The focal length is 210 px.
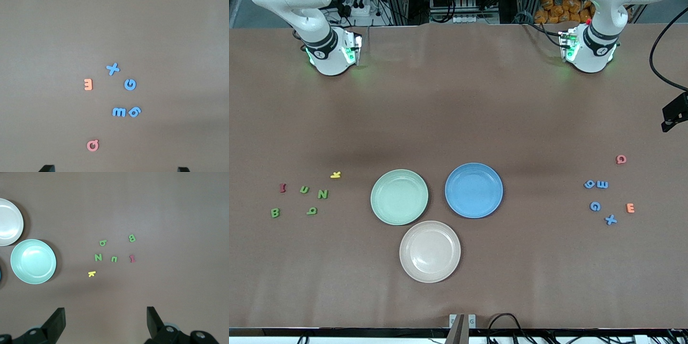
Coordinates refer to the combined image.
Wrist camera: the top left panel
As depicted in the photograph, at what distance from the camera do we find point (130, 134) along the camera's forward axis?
607 mm

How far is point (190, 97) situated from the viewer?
23.30 inches

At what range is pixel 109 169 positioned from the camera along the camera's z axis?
615 mm

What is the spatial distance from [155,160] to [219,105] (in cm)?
24.9

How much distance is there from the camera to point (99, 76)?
61.1cm

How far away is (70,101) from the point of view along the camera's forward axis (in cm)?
61.9

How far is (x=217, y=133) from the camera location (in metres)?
0.59

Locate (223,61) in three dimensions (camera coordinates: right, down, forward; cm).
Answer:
(31.7, -7.3, 58.3)

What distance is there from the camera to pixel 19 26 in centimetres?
62.5

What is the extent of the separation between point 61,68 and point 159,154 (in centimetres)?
38.6

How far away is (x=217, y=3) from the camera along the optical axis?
1.906 ft

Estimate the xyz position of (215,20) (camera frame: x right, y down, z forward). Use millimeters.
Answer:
(289, -188, 582)

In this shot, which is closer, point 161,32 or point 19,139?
point 161,32

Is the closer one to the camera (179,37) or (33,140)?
(179,37)

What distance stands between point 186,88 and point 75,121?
0.34 m

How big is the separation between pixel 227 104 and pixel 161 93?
196mm
